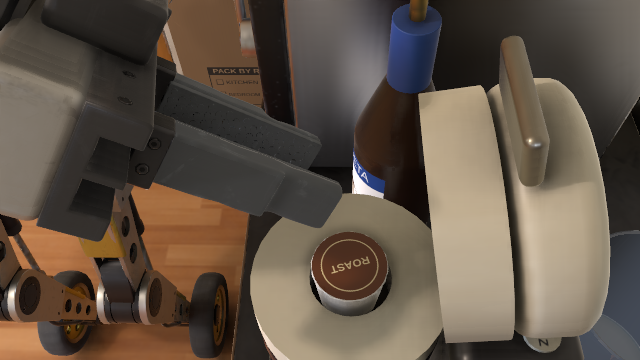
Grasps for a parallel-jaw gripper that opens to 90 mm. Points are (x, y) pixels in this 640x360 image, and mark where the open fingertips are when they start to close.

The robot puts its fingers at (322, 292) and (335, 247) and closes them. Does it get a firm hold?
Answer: No

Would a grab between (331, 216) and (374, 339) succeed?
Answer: Yes

